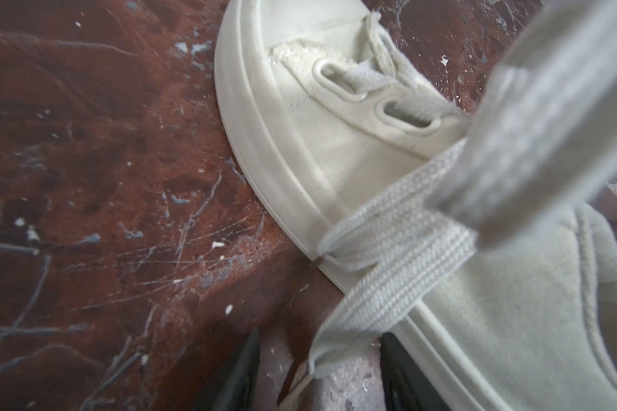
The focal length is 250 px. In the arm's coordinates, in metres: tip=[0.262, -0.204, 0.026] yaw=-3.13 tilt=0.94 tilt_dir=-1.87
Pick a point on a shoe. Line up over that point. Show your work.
Shoe: at (577, 316)
Spot straight below the gripper: (313, 348)
Offset right in the image ~ 0.052 m
Offset up in the image ~ 0.009 m
Image right, in the arm's axes = (cos(yaw), sin(yaw)) = (cos(-3.13), sin(-3.13)) = (-1.000, -0.012)
Image up, in the arm's axes = (-sin(yaw), cos(yaw)) = (0.012, -1.000)
Move = offset right * image right + offset up * image up = 0.052 * (-1.000, -0.012) + 0.009 * (0.012, -1.000) = (-0.052, -0.010) m
Target = tip + move = (0.262, -0.204) + (-0.052, -0.010) = (0.210, -0.214) m
Distance to move = sqrt((-0.052)**2 + (-0.010)**2) = 0.053 m
Lined up before moving (within 0.02 m)? 0.053 >= 0.02, so no
